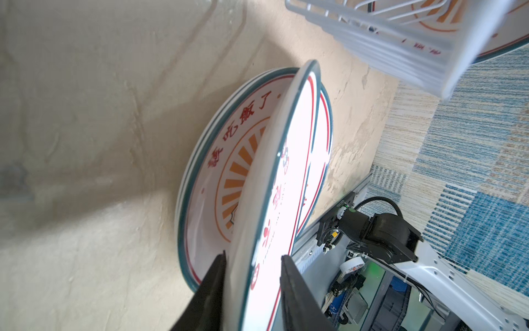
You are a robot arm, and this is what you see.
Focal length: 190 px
**I need to point straight at the plate at 269,198. How much left/right, how much up/down in cm? Return JSON. Count left and down as positive.**
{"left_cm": -0.6, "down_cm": -4.3}

**From this vantage point, how far off is the plate at 269,198 in cm? Return JSON.**
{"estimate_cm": 7.2}

